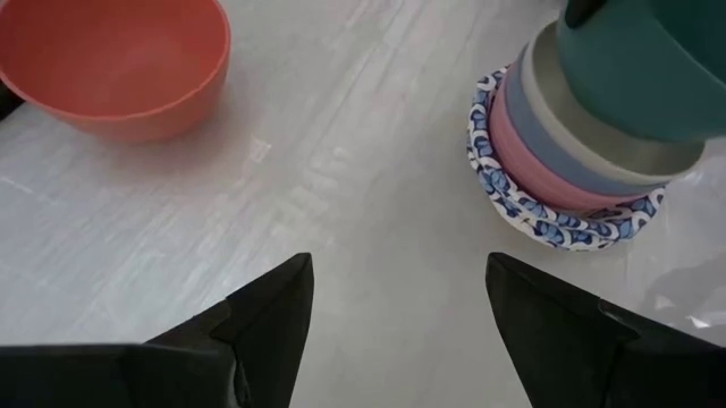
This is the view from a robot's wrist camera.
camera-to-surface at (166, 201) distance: 27 cm
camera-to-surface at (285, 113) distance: 32 cm
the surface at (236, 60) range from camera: 33 cm
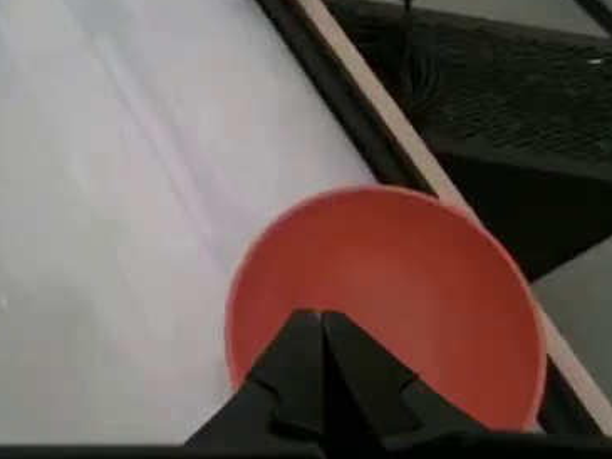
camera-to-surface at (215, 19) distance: 47 cm
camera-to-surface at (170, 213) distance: 37 cm
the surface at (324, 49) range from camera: 45 cm
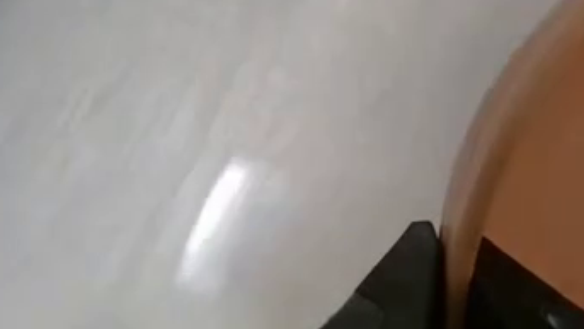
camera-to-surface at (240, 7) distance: 31 cm
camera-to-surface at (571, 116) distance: 11 cm
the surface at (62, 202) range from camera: 29 cm
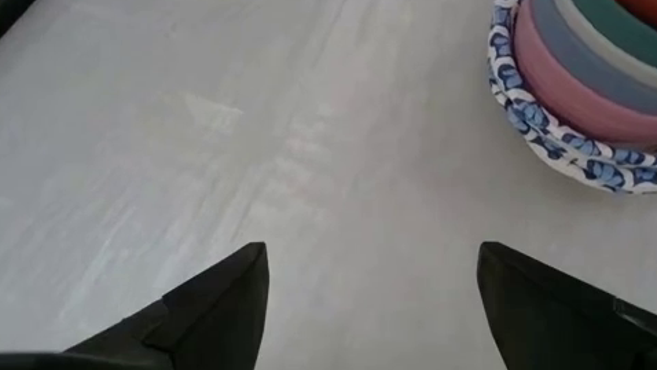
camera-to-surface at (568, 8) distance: 21 cm
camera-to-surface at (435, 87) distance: 32 cm
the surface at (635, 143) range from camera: 23 cm
